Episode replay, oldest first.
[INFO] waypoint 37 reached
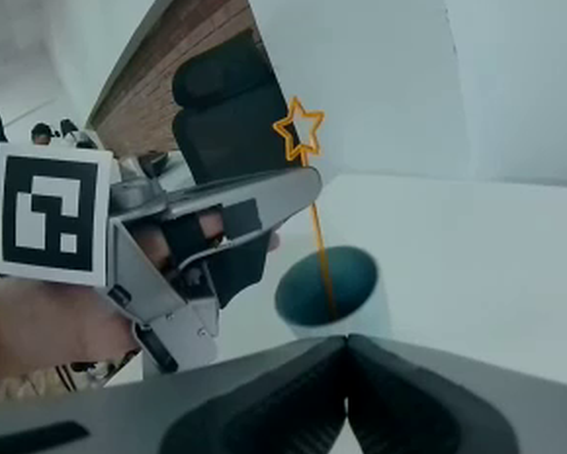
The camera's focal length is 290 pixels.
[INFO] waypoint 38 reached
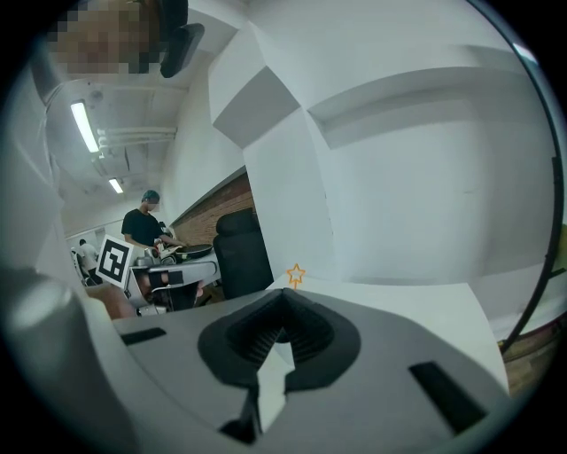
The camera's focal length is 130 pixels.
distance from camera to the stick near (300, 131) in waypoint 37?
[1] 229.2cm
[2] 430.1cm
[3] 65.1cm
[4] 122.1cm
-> 3
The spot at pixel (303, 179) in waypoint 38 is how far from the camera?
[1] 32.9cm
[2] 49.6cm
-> 2
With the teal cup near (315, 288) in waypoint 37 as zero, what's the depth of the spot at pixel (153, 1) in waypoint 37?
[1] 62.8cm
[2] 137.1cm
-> 1
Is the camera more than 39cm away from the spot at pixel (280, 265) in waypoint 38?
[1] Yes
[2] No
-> 1
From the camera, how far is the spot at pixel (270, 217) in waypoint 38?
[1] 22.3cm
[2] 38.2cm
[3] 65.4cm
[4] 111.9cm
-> 3
